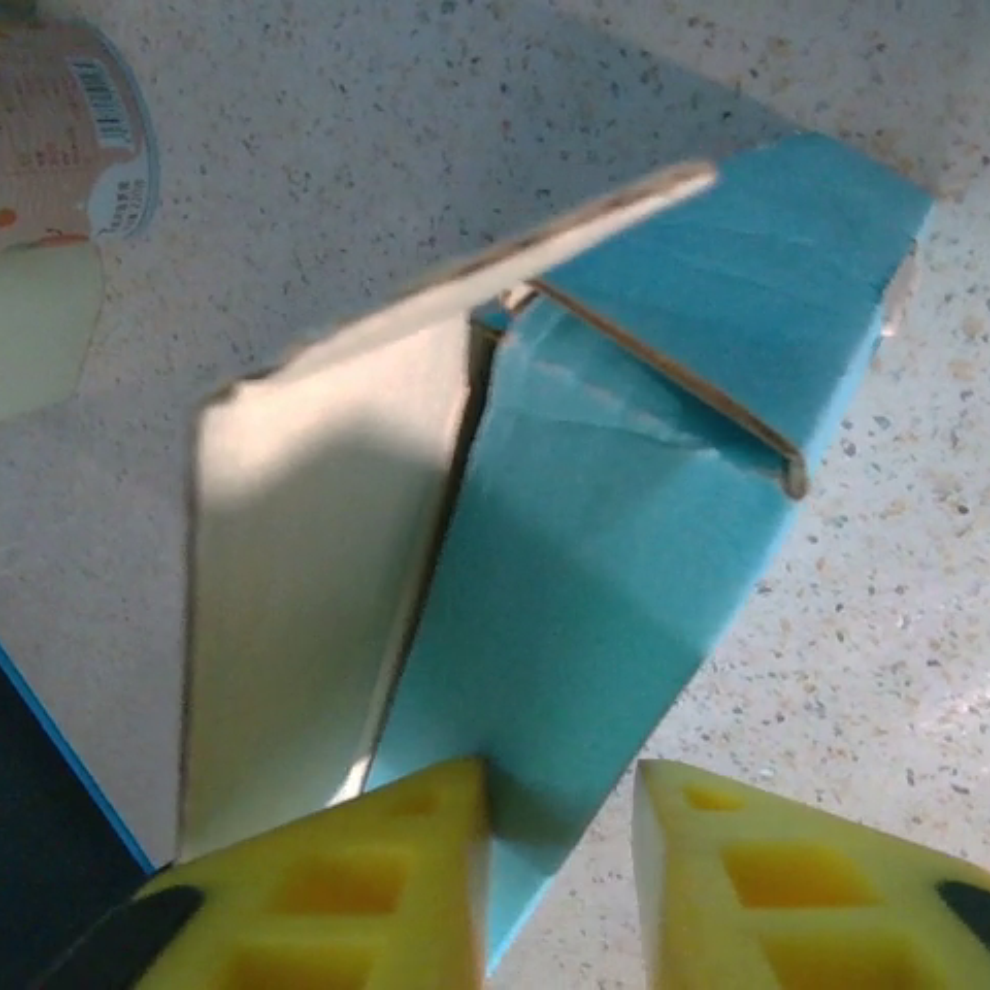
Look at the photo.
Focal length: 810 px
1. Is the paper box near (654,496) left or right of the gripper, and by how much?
right 0.7 cm
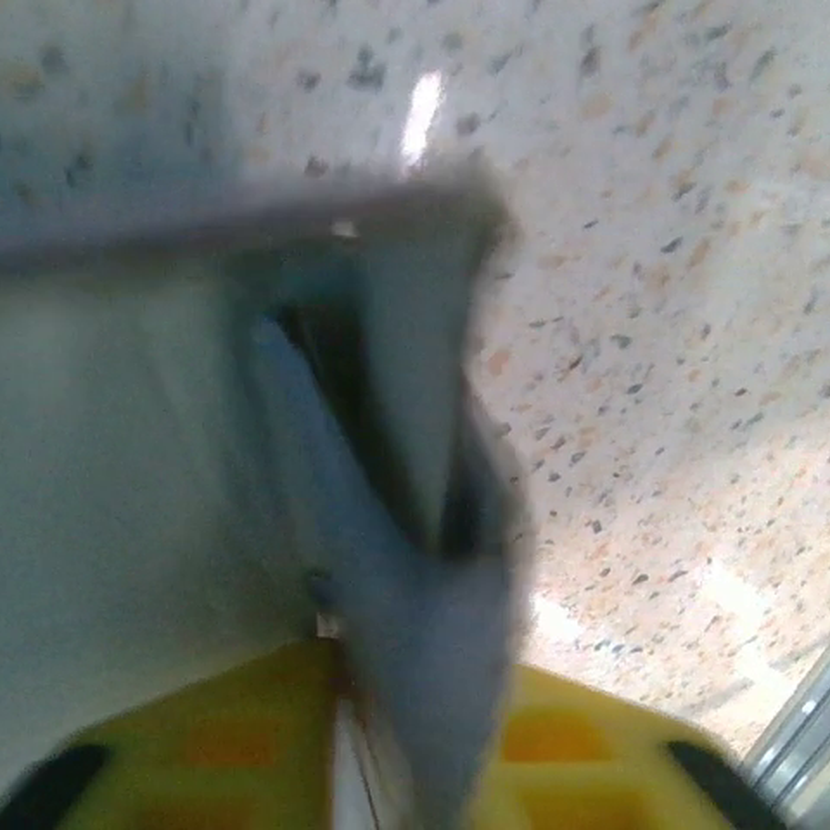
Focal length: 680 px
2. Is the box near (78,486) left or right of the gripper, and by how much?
left 3.3 cm
